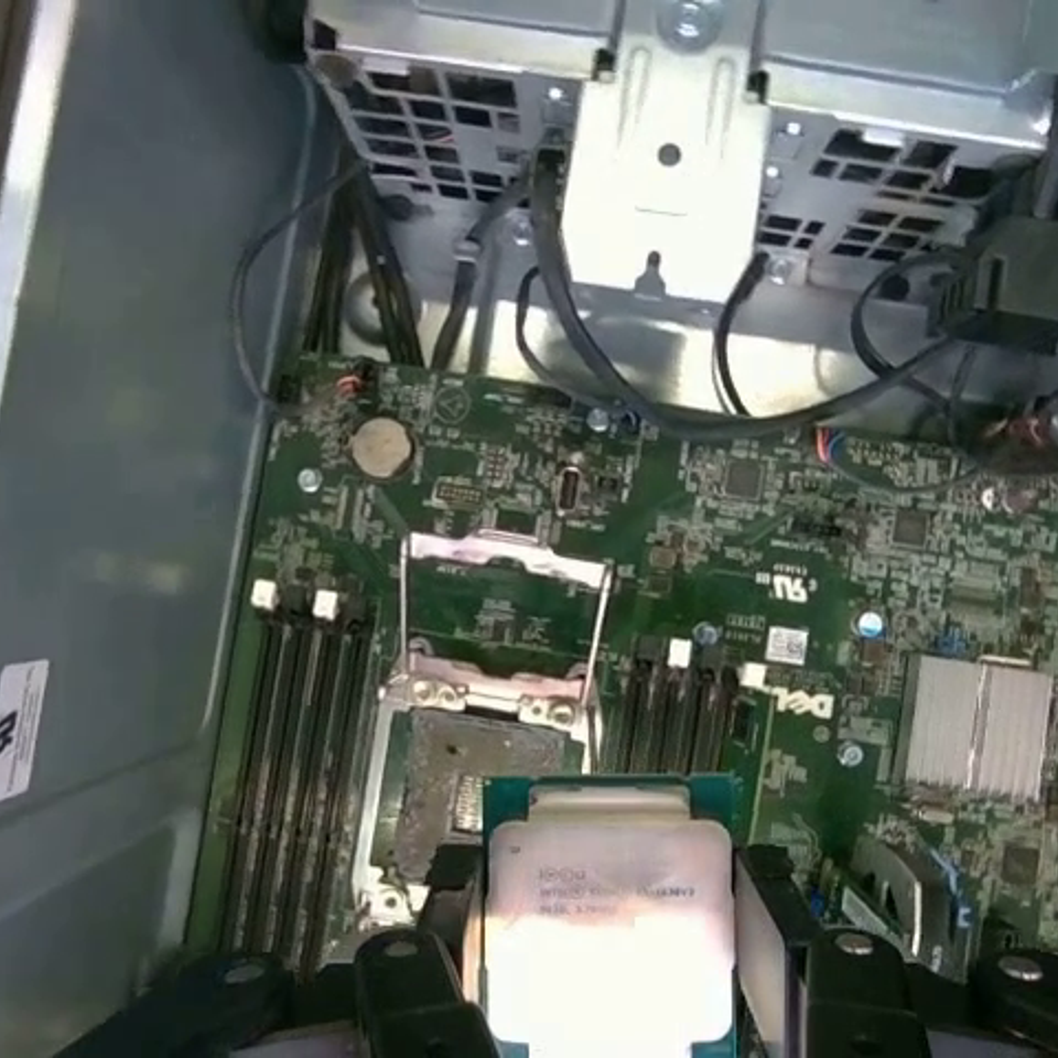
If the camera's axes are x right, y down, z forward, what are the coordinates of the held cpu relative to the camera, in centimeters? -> [0.7, 6.5, 15.1]
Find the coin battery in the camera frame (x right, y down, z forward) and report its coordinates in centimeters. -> [-5.9, -3.0, 29.4]
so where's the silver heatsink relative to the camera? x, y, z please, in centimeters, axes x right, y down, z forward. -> [13.8, 6.2, 28.2]
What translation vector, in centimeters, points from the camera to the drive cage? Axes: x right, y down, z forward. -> [2.9, -10.2, 22.0]
